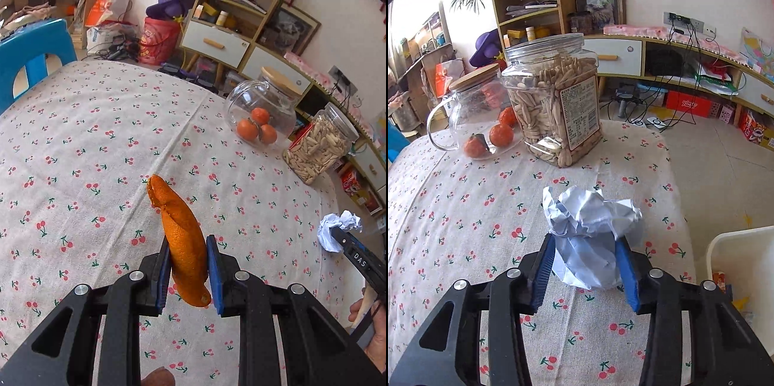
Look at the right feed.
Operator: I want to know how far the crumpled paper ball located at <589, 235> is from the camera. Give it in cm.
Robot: 10.8 cm
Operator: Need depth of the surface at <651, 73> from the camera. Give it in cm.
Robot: 75.2 cm
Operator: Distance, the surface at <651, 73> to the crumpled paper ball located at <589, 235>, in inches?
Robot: 38.4 in
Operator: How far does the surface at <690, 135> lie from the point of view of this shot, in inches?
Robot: 29.0 in
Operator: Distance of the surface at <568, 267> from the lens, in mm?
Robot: 117 mm
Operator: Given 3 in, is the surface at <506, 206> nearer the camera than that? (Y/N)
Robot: N
